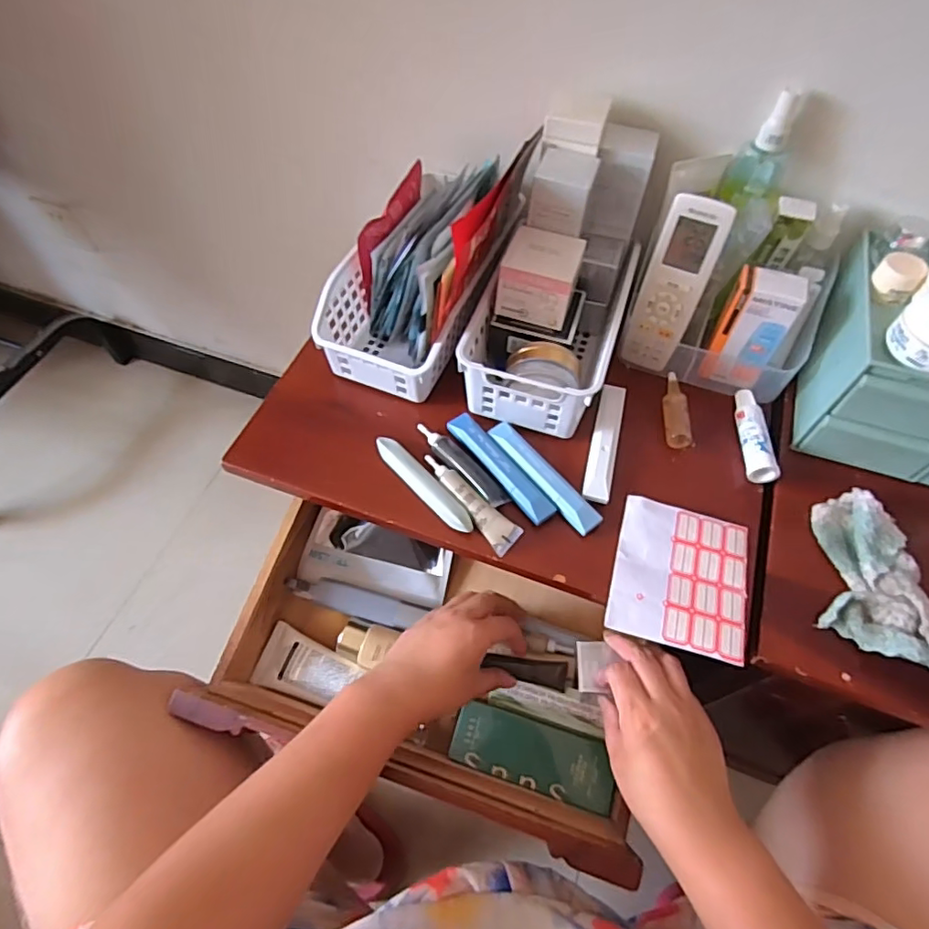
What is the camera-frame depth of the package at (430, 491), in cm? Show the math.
Edge pixels: (376, 439), (472, 532)
Physical span parallel to the image plane: about 11.7 cm
Span in the image = sqrt((472 - 376)^2 + (532 - 439)^2) = 134 px
Focal length: about 570 px
Distance = focal length * physical span / span in the image = 570 * 11.7 / 134 = 49.8 cm
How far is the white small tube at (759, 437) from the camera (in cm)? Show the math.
Edge pixels: (739, 390), (766, 483)
Physical span parallel to the image plane: about 9.0 cm
Span in the image = sqrt((766 - 739)^2 + (483 - 390)^2) = 97 px
Distance = focal length * physical span / span in the image = 570 * 9.0 / 97 = 52.9 cm
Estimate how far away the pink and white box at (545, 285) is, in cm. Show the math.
Edge pixels: (550, 231), (523, 323)
Physical span parallel to the image plane: about 8.6 cm
Span in the image = sqrt((550 - 523)^2 + (323 - 231)^2) = 96 px
Distance = focal length * physical span / span in the image = 570 * 8.6 / 96 = 51.1 cm
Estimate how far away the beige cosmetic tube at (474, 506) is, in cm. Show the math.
Edge pixels: (424, 458), (517, 540)
Physical span parallel to the image plane: about 10.6 cm
Span in the image = sqrt((517 - 424)^2 + (540 - 458)^2) = 124 px
Distance = focal length * physical span / span in the image = 570 * 10.6 / 124 = 48.7 cm
